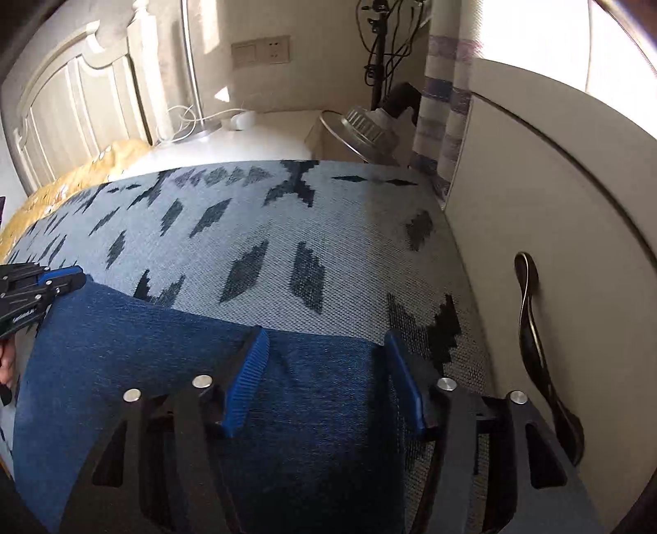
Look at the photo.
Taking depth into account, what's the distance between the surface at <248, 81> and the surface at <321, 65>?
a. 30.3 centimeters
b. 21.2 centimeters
b
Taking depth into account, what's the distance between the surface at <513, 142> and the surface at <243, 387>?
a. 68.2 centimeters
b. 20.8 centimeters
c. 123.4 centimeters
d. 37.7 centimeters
b
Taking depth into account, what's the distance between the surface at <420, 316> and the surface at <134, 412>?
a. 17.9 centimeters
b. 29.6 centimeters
a
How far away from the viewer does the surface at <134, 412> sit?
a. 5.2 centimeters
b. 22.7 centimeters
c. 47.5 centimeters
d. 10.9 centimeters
a
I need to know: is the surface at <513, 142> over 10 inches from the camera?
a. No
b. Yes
a
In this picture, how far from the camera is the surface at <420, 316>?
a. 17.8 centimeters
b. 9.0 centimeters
a
